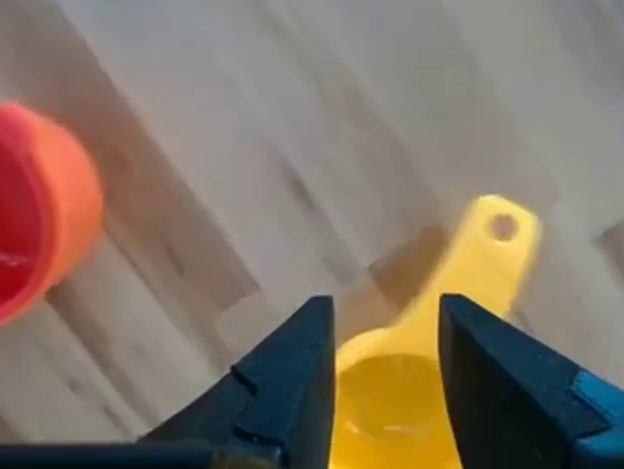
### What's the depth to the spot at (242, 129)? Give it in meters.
Its depth is about 0.257 meters.

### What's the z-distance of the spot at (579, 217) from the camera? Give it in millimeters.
Somewhere near 253 millimeters.

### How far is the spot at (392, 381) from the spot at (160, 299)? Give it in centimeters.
Looks like 11.4 centimeters.

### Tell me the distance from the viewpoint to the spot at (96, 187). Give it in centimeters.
The camera is 25.2 centimeters from the spot at (96, 187).

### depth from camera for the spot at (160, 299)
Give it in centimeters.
About 27.7 centimeters.

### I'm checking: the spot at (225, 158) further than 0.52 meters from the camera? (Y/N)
N

